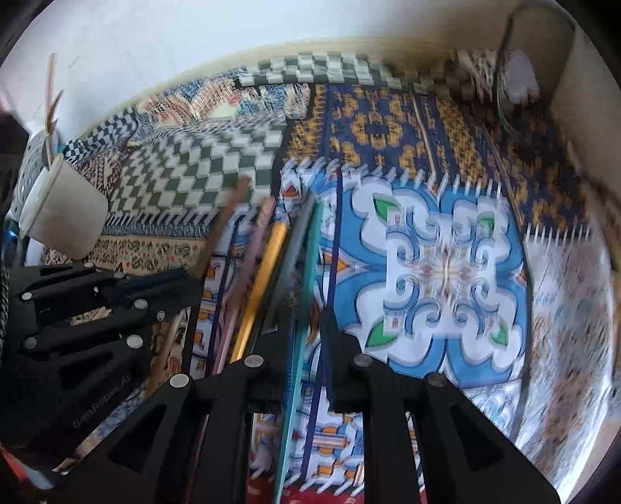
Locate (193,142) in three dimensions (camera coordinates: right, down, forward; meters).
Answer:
(-0.103, -0.105, 0.188)

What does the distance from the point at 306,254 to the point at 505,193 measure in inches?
6.35

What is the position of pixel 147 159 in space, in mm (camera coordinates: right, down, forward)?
(-172, -106, 207)

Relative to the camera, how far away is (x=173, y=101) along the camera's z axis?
0.210m

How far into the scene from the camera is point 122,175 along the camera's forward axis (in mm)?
210

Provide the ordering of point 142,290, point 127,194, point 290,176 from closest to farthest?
point 142,290, point 290,176, point 127,194

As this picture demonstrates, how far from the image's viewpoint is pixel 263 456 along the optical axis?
100 mm

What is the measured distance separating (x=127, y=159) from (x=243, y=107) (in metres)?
0.161

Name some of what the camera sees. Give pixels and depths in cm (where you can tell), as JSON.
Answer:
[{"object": "wall", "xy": [194, 39]}, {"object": "white cup", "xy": [66, 217]}, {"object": "teal stick", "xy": [310, 264], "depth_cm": 13.6}]

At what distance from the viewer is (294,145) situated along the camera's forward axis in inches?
6.73

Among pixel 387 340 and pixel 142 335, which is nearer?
pixel 142 335

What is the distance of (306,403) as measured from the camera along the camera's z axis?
4.30 inches

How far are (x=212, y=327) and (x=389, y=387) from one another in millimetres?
108

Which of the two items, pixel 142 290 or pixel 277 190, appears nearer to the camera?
pixel 142 290

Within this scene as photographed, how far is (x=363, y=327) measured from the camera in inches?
4.68

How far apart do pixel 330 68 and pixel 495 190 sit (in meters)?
0.192

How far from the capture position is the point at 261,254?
143 mm

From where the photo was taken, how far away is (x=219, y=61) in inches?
7.90
